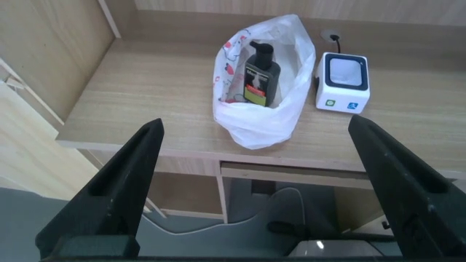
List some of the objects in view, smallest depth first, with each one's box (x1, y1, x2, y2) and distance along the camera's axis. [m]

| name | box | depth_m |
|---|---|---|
| white plastic bag | [213, 15, 315, 149] | 0.413 |
| black pump bottle | [244, 41, 280, 107] | 0.443 |

